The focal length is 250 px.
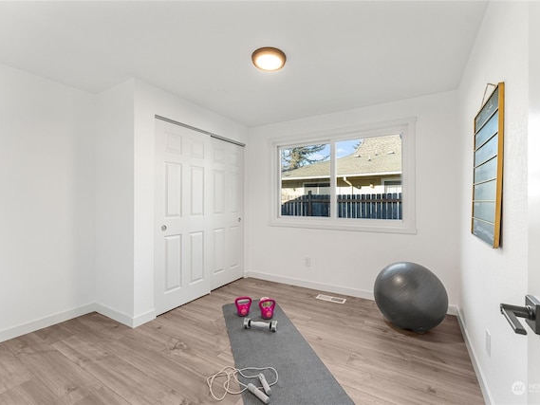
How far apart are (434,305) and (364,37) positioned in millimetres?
2223

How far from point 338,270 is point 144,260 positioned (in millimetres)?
2299

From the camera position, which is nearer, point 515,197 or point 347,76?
point 515,197

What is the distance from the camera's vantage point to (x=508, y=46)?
1.18m

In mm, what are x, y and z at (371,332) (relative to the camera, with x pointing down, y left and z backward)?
(1201, -940, -2318)

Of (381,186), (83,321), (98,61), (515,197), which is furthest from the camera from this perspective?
(381,186)

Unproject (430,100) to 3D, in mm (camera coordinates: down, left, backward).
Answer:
(-1138, -1783, -2765)

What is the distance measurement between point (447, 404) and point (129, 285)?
2.67 m

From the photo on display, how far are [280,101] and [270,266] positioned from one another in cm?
235

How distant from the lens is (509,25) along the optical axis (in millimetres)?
1164

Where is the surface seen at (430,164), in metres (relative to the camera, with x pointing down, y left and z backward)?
(-0.42, -1.79, -2.78)

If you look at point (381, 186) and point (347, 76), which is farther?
point (381, 186)

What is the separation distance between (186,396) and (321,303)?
1.79m

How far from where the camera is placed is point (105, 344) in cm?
219

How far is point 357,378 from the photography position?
1.73m

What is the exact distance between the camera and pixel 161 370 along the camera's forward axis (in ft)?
6.07

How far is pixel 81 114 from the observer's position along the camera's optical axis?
9.15 ft

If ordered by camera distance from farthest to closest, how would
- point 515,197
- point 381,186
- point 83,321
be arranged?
point 381,186, point 83,321, point 515,197

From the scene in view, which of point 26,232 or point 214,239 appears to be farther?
point 214,239

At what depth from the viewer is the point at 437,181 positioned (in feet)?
9.00

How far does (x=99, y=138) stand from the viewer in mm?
2844

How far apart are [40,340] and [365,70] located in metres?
3.73

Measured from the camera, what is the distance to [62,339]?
2.28m
